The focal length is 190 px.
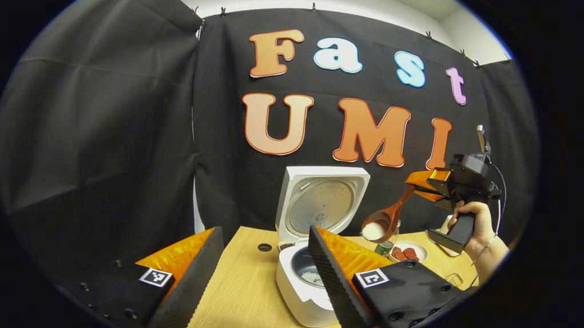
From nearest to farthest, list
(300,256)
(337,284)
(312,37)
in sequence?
(337,284) < (300,256) < (312,37)

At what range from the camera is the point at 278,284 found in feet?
1.360

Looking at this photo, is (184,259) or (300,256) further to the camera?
(300,256)

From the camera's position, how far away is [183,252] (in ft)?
0.305

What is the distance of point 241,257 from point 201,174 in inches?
21.86

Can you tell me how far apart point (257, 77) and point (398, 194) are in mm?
952

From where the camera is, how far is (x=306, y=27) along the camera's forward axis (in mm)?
696

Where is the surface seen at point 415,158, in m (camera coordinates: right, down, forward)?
(0.631, -0.021, 0.774)

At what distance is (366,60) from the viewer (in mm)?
710

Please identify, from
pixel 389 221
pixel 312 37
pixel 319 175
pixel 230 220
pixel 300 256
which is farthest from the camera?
pixel 230 220

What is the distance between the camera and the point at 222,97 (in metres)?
0.821

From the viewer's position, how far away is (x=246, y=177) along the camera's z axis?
0.899 meters

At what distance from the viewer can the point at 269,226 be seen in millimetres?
935

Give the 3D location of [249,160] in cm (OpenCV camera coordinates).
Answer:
(-20.5, -1.7, 87.3)

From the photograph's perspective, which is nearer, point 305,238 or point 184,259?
point 184,259

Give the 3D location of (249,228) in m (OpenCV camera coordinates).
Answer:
(-0.197, 0.360, 0.818)

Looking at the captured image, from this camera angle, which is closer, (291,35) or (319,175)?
(319,175)

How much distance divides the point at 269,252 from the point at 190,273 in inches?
25.83

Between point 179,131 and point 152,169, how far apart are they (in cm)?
26.2

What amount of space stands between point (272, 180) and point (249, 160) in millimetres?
157

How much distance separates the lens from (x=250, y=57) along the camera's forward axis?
0.754m

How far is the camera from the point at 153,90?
1.700 ft

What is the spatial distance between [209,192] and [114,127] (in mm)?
650
